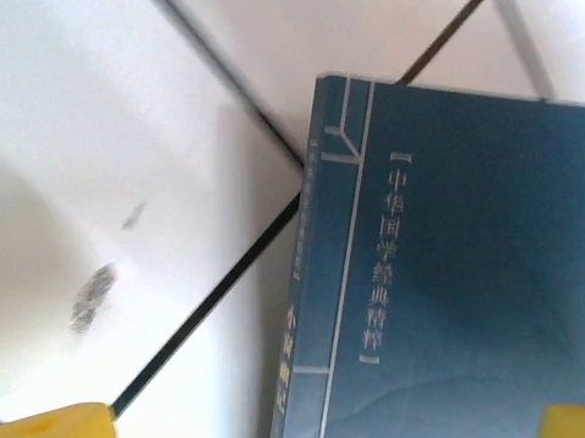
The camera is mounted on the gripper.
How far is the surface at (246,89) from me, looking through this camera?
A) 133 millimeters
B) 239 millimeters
A
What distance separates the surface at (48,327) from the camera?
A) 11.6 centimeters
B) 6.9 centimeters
A
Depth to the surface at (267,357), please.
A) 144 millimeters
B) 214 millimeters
A
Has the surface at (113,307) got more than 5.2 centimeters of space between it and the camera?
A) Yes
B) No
A
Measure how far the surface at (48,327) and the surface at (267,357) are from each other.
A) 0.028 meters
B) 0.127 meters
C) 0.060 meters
C
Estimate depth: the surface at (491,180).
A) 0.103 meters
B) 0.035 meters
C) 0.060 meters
A
